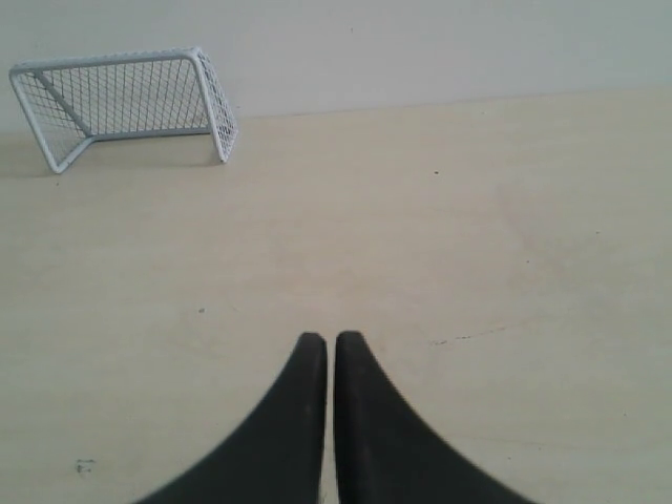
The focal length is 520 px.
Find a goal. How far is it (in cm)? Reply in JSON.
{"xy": [80, 102], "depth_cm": 63.7}
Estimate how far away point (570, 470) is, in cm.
26.7
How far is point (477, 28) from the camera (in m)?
0.611
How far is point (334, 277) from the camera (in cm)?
40.9
